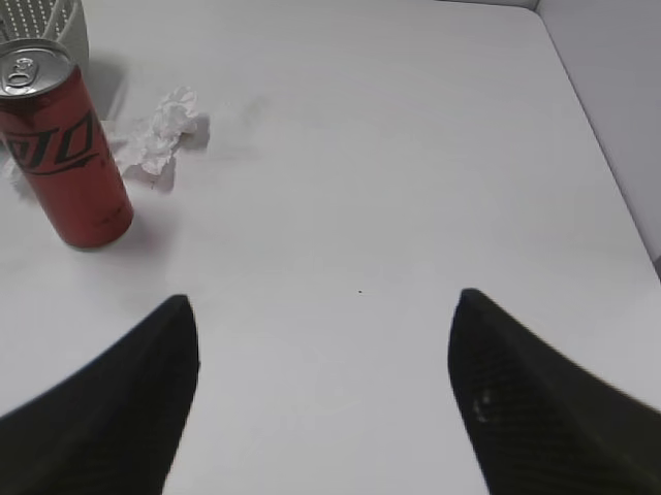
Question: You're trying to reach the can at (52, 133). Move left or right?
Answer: left

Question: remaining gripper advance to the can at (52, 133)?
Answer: ~19.4cm

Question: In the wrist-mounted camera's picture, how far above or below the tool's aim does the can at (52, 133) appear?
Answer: 0.2cm up

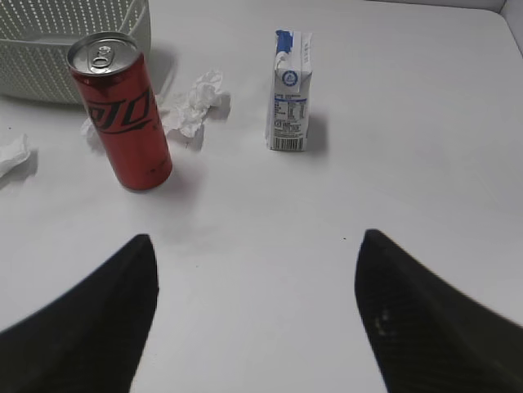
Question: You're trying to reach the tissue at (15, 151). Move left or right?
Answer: left

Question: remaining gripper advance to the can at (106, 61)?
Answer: ~20.8cm

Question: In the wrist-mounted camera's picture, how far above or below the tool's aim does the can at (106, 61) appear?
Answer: 3.1cm up

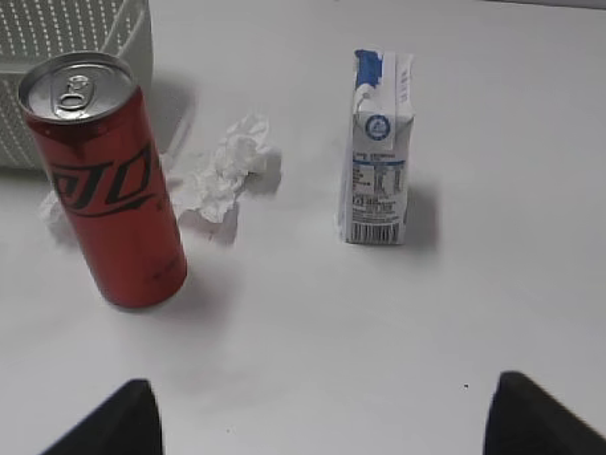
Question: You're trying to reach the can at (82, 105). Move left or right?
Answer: left

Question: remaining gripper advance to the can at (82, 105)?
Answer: ~20.8cm

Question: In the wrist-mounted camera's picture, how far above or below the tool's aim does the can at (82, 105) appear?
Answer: 2.9cm up

